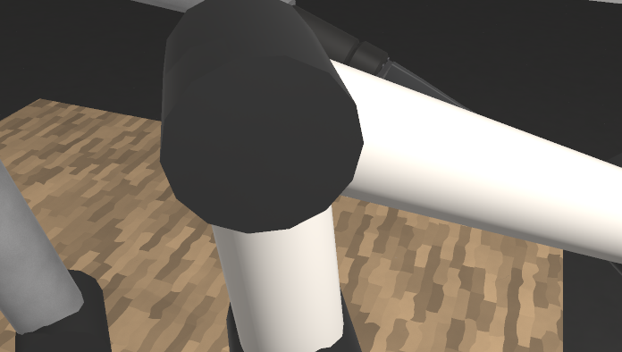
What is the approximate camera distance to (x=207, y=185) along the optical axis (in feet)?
0.867

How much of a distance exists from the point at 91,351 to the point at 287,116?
353 millimetres

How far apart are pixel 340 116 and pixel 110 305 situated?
552mm

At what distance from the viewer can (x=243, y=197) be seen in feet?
0.890

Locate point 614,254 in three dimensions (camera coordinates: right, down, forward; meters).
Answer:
(0.211, 0.054, 0.411)

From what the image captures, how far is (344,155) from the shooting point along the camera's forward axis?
0.885ft

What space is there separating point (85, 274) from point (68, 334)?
81mm

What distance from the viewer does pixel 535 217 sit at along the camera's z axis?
35.9 cm

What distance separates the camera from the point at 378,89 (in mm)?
305

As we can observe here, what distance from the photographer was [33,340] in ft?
1.587

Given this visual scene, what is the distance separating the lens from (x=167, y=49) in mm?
309

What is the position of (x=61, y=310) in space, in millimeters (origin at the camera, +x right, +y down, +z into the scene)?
(-204, 110, 495)

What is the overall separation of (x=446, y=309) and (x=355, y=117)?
51.2 centimetres

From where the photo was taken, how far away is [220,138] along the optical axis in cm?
25.3

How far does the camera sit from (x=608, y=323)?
155.6cm

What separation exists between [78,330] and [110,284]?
26.0 cm

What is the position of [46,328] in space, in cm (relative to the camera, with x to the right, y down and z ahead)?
(-21.4, 12.3, 49.0)

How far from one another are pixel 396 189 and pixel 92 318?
1.073 ft
